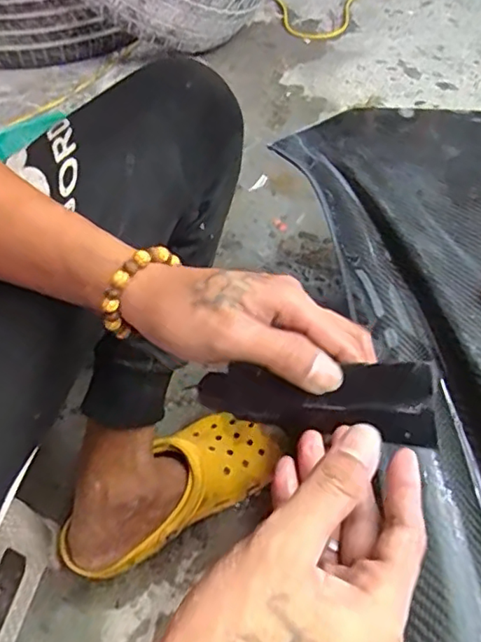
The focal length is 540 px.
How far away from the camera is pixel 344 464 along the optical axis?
0.23 m

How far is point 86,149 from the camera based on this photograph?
0.44 metres

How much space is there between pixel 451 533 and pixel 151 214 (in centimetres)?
30.4

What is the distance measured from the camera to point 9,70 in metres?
1.32

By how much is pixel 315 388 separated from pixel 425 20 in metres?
1.61

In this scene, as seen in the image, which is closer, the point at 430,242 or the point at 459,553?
the point at 459,553

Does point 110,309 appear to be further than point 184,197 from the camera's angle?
No

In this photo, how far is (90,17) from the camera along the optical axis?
4.193ft

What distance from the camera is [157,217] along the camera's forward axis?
0.43 metres

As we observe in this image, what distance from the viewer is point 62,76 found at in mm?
1315

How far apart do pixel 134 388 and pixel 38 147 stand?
0.23 meters

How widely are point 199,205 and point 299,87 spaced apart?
0.96 m

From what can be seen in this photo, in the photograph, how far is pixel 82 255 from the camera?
1.065ft

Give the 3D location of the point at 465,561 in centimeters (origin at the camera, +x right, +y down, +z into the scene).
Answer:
(13.2, 13.9, 32.9)

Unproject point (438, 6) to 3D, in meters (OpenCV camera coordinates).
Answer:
(0.619, -0.982, 1.549)

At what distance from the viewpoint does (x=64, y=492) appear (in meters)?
0.71

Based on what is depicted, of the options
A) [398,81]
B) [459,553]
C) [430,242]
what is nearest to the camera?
[459,553]

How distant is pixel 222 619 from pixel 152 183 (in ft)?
1.06

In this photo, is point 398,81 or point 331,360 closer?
point 331,360

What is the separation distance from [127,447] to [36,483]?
200mm

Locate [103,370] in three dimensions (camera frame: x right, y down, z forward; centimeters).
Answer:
(-12.7, 4.4, 53.3)

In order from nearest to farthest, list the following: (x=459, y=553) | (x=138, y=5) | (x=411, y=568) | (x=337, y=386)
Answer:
(x=411, y=568)
(x=337, y=386)
(x=459, y=553)
(x=138, y=5)

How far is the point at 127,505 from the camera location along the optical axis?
57.4 centimetres
